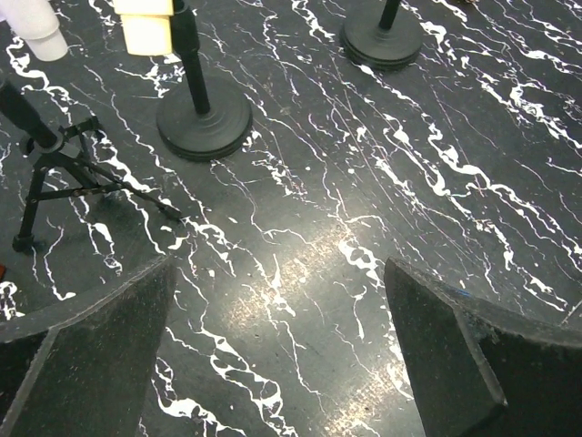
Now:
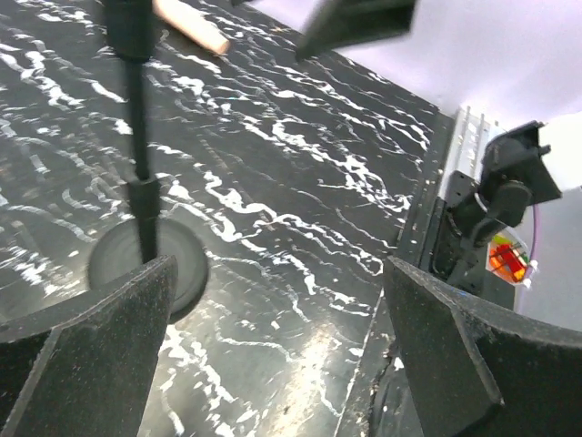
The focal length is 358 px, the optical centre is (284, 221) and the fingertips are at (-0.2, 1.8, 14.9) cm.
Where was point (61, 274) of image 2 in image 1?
[295, 183]
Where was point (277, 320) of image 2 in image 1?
[465, 281]
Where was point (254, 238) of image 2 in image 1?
[462, 198]
